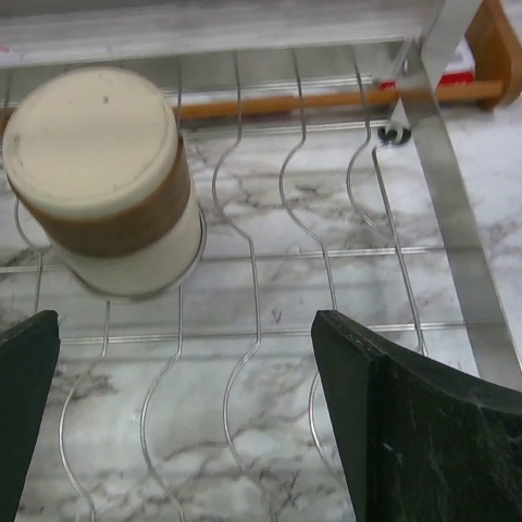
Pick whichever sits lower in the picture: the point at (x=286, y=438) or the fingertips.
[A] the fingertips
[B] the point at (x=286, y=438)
[B]

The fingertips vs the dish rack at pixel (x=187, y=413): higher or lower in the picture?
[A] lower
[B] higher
[B]

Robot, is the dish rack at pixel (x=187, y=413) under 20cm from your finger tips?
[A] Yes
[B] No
[A]

